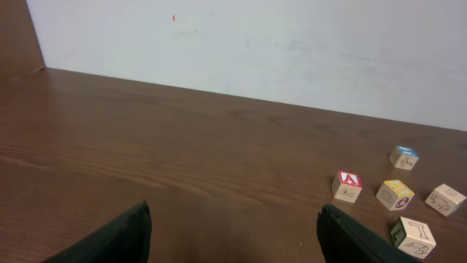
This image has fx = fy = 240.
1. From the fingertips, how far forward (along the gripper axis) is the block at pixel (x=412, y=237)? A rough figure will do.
4 inches
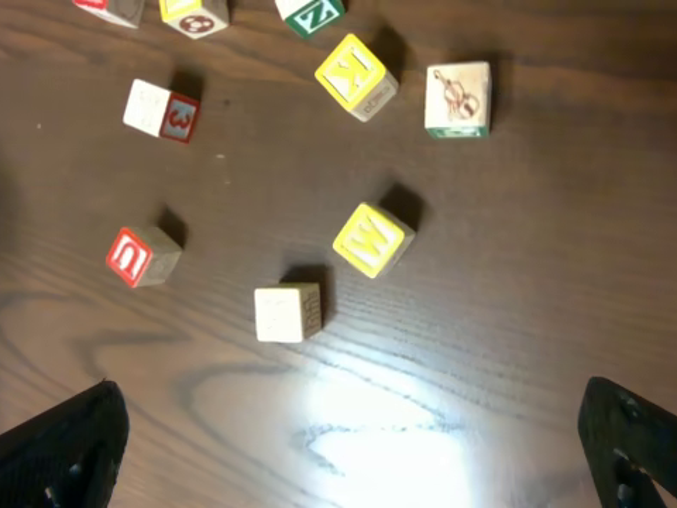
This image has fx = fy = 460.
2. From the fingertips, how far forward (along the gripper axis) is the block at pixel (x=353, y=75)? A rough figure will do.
7 inches
